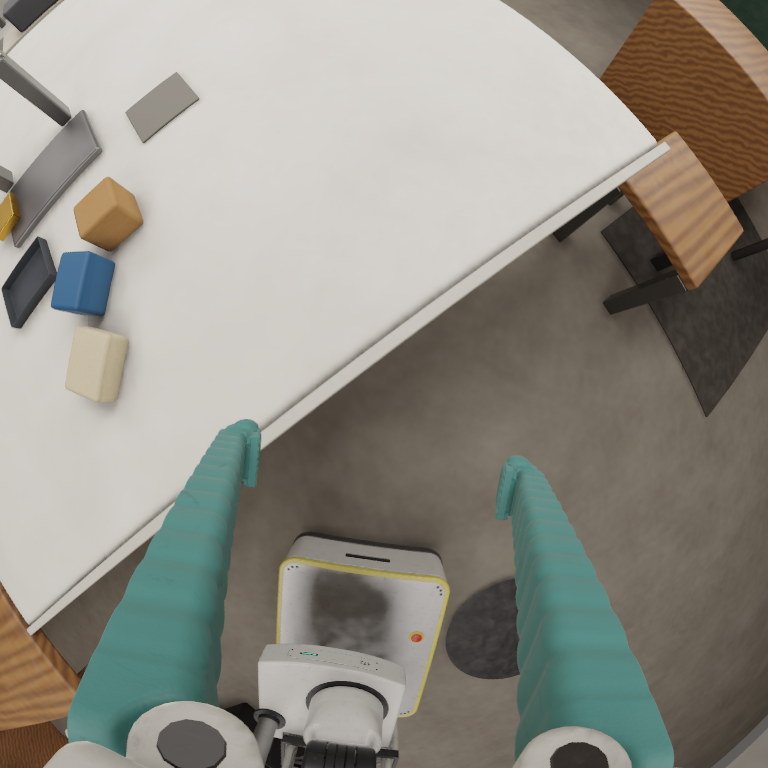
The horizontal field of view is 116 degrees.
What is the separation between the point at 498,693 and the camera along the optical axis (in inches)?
50.52

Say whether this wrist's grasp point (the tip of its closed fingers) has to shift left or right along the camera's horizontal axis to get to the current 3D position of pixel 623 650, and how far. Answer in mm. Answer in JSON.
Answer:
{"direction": "right", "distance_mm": 59}

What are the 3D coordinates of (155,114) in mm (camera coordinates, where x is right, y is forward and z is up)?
(-452, 522, 534)

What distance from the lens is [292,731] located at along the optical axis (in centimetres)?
70.6

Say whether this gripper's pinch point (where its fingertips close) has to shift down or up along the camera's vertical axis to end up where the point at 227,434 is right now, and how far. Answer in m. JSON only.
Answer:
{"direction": "up", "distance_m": 0.031}

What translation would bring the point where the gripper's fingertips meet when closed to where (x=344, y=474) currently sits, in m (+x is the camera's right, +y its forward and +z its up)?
(-0.134, 0.992, -0.247)

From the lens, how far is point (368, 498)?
50.67 inches

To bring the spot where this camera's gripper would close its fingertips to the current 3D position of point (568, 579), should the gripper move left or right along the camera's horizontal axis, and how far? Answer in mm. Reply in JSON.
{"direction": "right", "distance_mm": 61}

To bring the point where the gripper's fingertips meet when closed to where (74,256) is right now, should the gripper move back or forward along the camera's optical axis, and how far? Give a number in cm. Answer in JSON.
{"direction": "forward", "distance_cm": 15.5}

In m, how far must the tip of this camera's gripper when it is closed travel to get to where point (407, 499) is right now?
1.049

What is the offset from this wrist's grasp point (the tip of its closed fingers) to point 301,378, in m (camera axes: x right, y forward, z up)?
(-0.113, 0.231, 0.075)

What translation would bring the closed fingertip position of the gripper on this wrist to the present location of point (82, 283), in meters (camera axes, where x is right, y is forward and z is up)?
(-0.474, 0.159, 0.226)

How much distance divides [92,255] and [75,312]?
10.2 centimetres

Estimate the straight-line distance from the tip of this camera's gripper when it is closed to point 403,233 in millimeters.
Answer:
367

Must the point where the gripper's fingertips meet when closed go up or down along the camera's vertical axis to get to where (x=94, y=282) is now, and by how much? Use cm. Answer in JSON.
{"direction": "up", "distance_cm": 23.3}

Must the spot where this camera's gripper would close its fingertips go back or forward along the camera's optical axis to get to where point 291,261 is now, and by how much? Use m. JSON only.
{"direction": "forward", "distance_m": 0.230}

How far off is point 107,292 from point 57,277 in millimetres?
100

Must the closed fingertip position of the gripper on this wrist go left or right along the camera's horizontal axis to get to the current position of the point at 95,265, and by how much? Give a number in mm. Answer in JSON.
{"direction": "left", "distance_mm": 468}

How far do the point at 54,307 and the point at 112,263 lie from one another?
0.422 feet

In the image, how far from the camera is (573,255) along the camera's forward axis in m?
1.274
